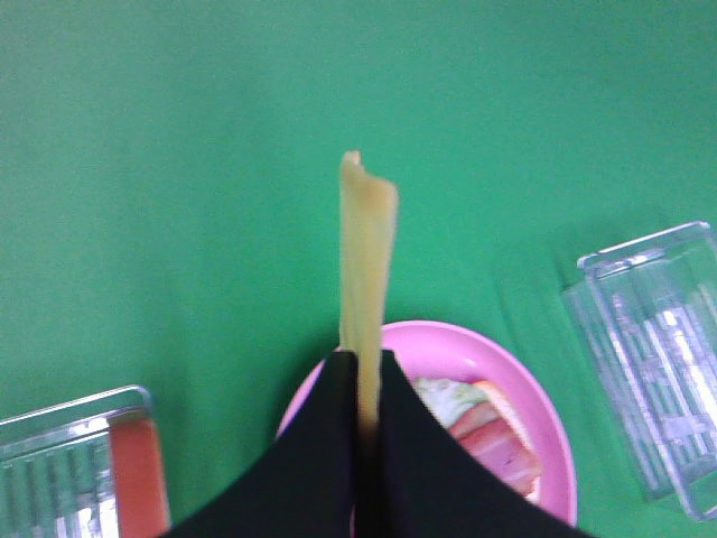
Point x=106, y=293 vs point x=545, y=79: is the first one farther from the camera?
no
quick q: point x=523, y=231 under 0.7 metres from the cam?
yes
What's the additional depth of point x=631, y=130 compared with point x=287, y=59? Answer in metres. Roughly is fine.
0.08 metres
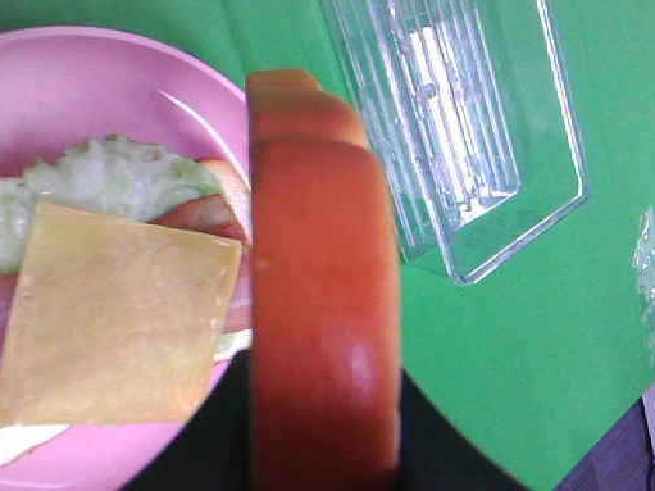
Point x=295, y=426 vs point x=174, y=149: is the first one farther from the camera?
no
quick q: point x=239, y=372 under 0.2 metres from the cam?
yes
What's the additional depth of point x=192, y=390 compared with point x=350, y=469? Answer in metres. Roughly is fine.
0.20 metres
